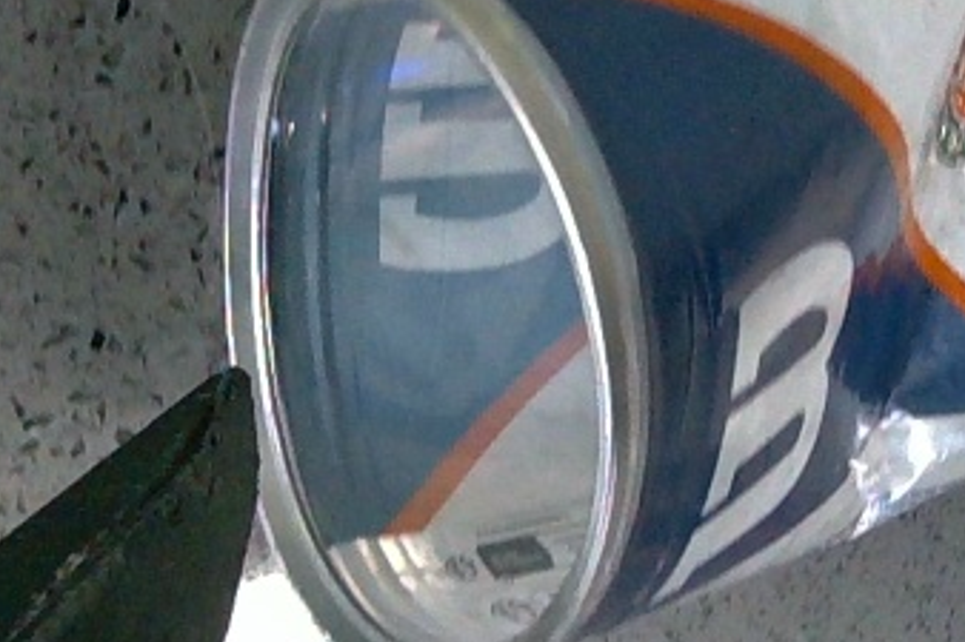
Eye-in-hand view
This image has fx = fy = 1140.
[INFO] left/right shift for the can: 0.3 centimeters left
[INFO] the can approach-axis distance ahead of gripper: 0.7 centimeters
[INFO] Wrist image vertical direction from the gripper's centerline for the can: up
